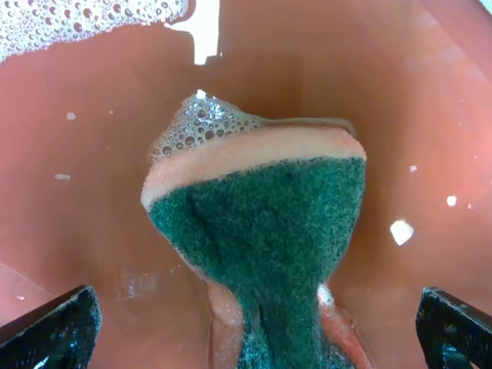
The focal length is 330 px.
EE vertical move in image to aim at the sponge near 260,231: up
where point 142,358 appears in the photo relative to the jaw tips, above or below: below
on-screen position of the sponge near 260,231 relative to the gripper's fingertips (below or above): above
